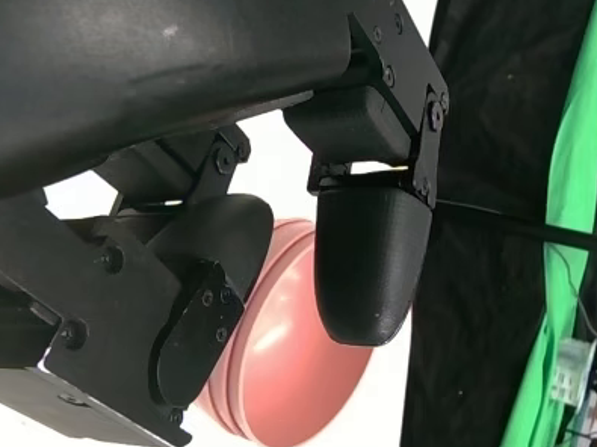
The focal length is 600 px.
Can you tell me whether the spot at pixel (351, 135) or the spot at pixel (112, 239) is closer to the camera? The spot at pixel (112, 239).
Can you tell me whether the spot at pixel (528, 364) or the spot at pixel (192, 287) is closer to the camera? The spot at pixel (192, 287).
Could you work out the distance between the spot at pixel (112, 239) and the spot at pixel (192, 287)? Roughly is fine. Roughly 2 cm.
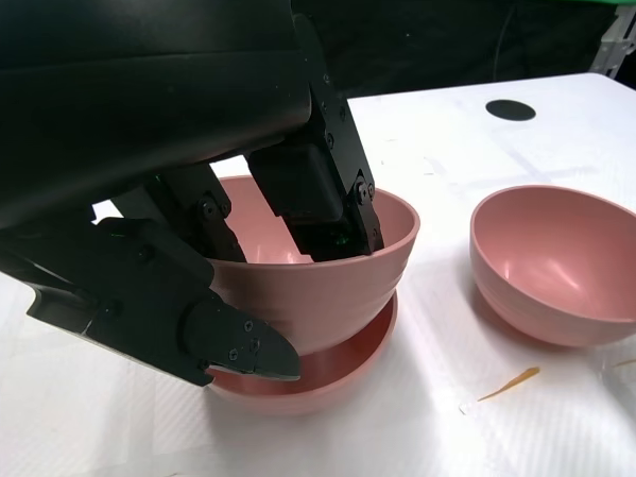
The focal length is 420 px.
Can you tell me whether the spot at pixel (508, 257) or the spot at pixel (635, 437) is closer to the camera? The spot at pixel (635, 437).
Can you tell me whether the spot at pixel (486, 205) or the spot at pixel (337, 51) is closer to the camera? The spot at pixel (486, 205).
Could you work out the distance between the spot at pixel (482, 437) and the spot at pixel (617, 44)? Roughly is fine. Roughly 97 cm.
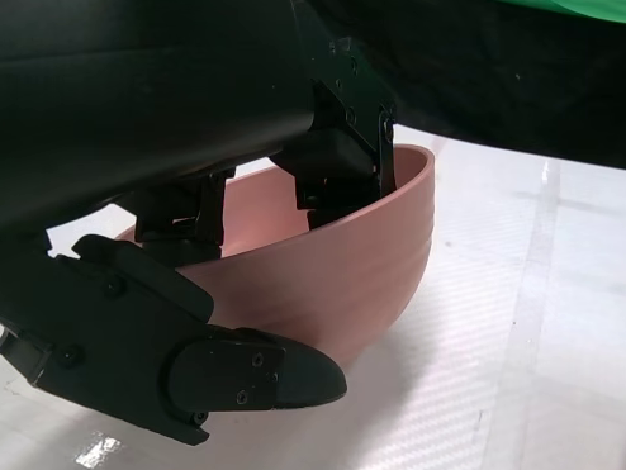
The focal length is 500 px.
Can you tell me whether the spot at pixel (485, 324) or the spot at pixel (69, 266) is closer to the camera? The spot at pixel (69, 266).
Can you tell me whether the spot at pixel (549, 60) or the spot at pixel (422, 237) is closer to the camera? The spot at pixel (422, 237).
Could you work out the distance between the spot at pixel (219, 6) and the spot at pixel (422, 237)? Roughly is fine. Roughly 9 cm.
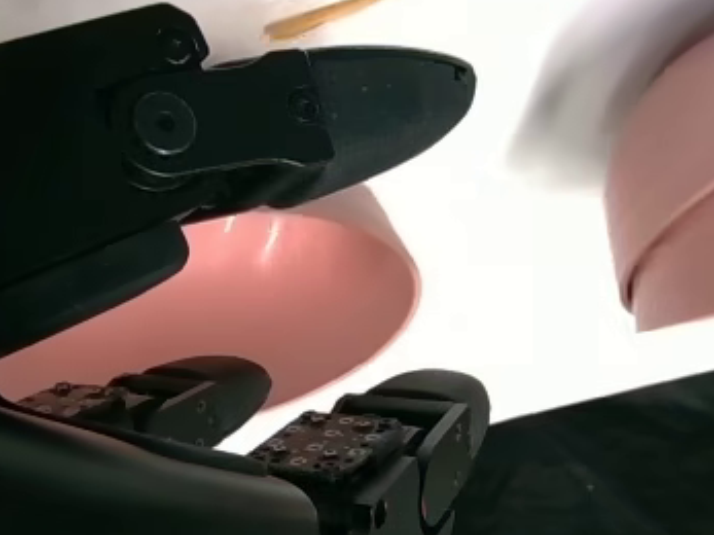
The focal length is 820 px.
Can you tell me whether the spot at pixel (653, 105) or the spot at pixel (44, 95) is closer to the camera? The spot at pixel (44, 95).
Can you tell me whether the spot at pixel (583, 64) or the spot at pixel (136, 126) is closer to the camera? The spot at pixel (136, 126).
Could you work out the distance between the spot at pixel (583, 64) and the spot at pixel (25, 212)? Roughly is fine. Roughly 22 cm.
